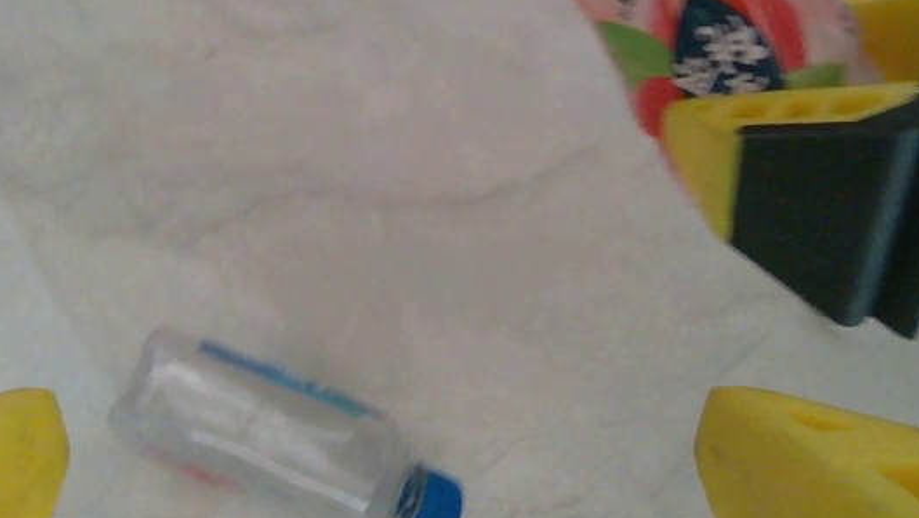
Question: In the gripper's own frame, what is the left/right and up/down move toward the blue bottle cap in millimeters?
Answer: 26 mm to the right and 200 mm down to line up with the blue bottle cap.

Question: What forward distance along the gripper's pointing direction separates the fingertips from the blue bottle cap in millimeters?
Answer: Around 146 mm forward.

